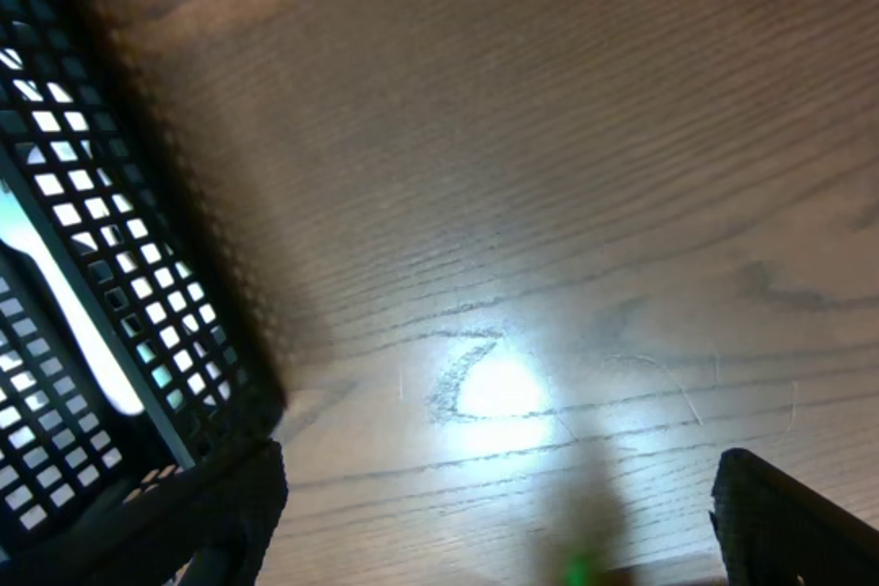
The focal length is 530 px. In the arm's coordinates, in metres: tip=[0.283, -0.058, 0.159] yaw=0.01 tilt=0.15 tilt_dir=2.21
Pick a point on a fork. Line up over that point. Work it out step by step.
Fork: pixel (13, 228)
Where the gripper would land: (528, 255)
Gap right in the picture ~ -0.263 m
Gap up in the picture ~ 0.011 m
Picture right, in the arm's axes = (cos(yaw), sin(yaw)) = (cos(0.01), sin(0.01)) = (1.000, 0.010)
Picture up, in the arm's axes = (-sin(yaw), cos(yaw)) = (-0.010, 1.000)
Move = gap right * picture right + gap up * picture up = -0.263 * (1.000, 0.010) + 0.011 * (-0.010, 1.000) = (-0.263, 0.008) m
Target = tip + move = (0.283, -0.058) + (-0.263, 0.008) = (0.020, -0.050) m
Distance to move = sqrt((-0.263)**2 + 0.008**2) = 0.263 m
Lined up before moving (within 0.02 m)? 0.263 >= 0.02, so no
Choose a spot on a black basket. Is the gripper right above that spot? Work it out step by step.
Black basket: pixel (67, 454)
Where the gripper would land: (528, 255)
Gap right in the picture ~ -0.240 m
Gap up in the picture ~ -0.106 m
Picture right, in the arm's axes = (cos(yaw), sin(yaw)) = (cos(0.01), sin(0.01)) = (1.000, 0.010)
Picture up, in the arm's axes = (-sin(yaw), cos(yaw)) = (-0.010, 1.000)
Move = gap right * picture right + gap up * picture up = -0.240 * (1.000, 0.010) + (-0.106) * (-0.010, 1.000) = (-0.239, -0.108) m
Target = tip + move = (0.283, -0.058) + (-0.239, -0.108) = (0.044, -0.166) m
Distance to move = sqrt((-0.239)**2 + (-0.108)**2) = 0.262 m
Lined up (within 0.02 m)? 0.262 >= 0.02, so no
